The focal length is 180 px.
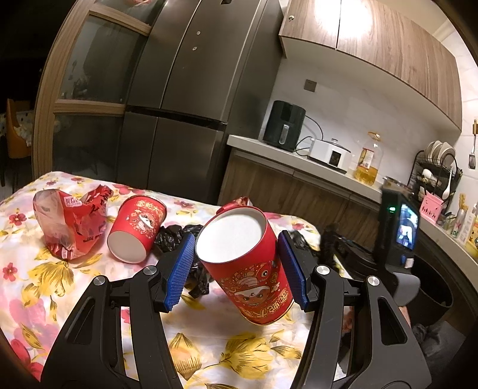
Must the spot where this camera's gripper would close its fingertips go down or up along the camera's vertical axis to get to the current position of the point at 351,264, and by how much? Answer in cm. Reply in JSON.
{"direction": "down", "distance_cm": 4.4}

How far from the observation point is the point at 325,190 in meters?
0.748

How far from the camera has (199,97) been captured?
71.2cm

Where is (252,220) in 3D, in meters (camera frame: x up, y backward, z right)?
(-0.019, -0.116, 0.010)

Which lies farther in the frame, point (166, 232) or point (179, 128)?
point (179, 128)

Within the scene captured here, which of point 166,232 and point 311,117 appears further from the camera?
point 311,117

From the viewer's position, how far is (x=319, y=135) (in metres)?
1.162

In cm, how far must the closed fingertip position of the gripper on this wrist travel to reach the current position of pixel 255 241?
3.2

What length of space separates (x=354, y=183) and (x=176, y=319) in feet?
2.647

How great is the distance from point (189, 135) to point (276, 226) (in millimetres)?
560

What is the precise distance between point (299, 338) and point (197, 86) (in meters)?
0.877

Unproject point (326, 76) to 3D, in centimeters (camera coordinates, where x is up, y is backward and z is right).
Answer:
(85.9, -105.0, 67.7)

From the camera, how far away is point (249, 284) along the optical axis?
101 millimetres

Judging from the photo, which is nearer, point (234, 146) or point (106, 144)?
point (234, 146)

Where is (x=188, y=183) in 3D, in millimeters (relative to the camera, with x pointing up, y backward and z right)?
(34, -826, -222)

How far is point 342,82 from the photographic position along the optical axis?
1.019 metres

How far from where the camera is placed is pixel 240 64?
640mm

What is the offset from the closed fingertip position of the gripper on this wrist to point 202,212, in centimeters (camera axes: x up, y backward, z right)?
(-1.1, -24.9, -7.1)

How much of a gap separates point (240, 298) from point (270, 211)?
2.508 ft

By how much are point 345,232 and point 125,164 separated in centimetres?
129.9

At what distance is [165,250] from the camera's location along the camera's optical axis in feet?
0.684

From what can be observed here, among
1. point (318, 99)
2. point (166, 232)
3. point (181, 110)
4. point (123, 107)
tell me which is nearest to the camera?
point (166, 232)

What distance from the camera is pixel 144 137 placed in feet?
2.848

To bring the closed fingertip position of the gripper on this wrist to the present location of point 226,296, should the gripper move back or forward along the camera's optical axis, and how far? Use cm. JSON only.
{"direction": "forward", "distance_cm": 5.9}

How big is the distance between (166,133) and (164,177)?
21.9cm

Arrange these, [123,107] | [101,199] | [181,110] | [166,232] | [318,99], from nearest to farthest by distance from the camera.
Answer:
1. [101,199]
2. [166,232]
3. [181,110]
4. [123,107]
5. [318,99]

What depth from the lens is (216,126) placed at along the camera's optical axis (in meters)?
0.734
